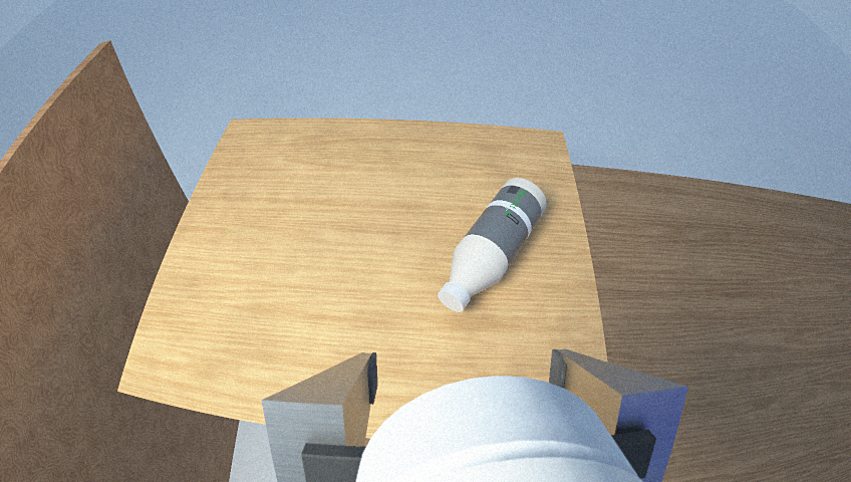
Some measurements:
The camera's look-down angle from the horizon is 54°.
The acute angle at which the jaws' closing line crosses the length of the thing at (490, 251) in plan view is 56°.
